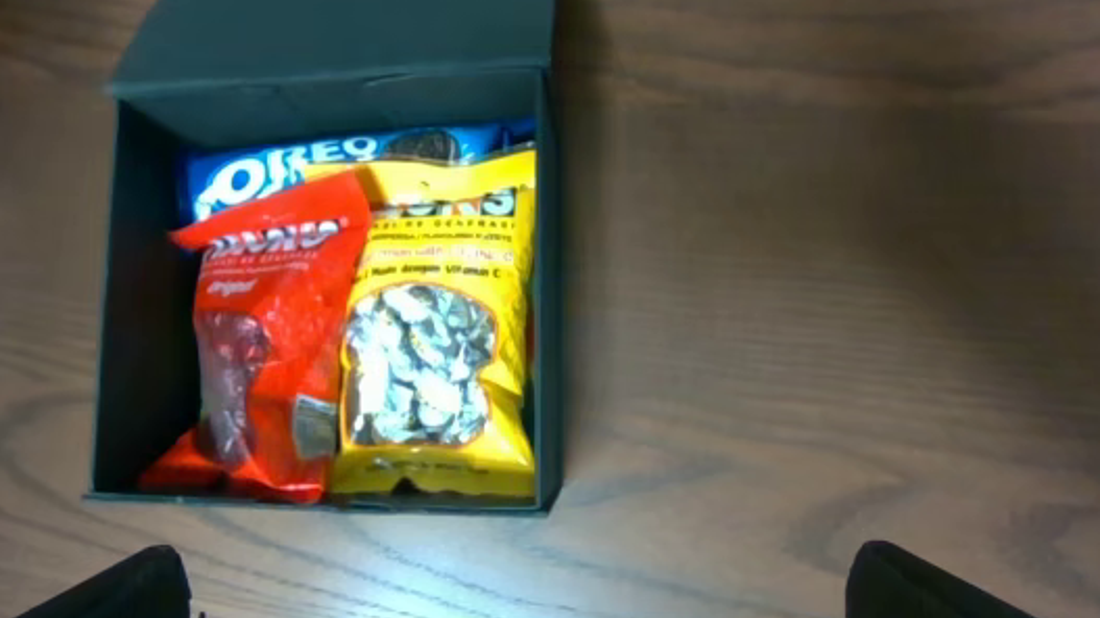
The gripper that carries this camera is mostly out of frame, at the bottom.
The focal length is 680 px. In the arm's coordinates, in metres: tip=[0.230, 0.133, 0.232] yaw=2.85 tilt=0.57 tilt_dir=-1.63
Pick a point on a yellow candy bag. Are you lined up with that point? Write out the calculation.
Yellow candy bag: pixel (437, 318)
Where the gripper would land: (581, 482)
Gap right in the image ≈ -0.060 m
Gap up in the image ≈ 0.074 m
Image right, in the arm's axes = (cos(yaw), sin(yaw)) = (cos(2.85), sin(2.85)) = (-0.958, 0.287)
Image up, in the arm's axes = (-sin(yaw), cos(yaw)) = (-0.287, -0.958)
Move = gap right × image right + gap up × image up = -0.060 × (-0.958, 0.287) + 0.074 × (-0.287, -0.958) = (0.036, -0.088) m
Goal = tip + move = (0.230, 0.133) + (0.036, -0.088) = (0.266, 0.045) m
Length of the move = √(0.036² + (-0.088)²) = 0.095 m
Lined up (within 0.02 m)? 0.095 ≥ 0.02, so no
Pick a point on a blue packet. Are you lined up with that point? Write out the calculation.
Blue packet: pixel (236, 176)
Where the gripper would land: (581, 482)
Gap right in the image ≈ -0.165 m
Gap up in the image ≈ 0.148 m
Image right, in the arm's axes = (cos(yaw), sin(yaw)) = (cos(2.85), sin(2.85)) = (-0.958, 0.287)
Image up, in the arm's axes = (-sin(yaw), cos(yaw)) = (-0.287, -0.958)
Move = gap right × image right + gap up × image up = -0.165 × (-0.958, 0.287) + 0.148 × (-0.287, -0.958) = (0.116, -0.189) m
Goal = tip + move = (0.230, 0.133) + (0.116, -0.189) = (0.346, -0.056) m
Length of the move = √(0.116² + (-0.189)²) = 0.222 m
Lined up (within 0.02 m)? 0.222 ≥ 0.02, so no
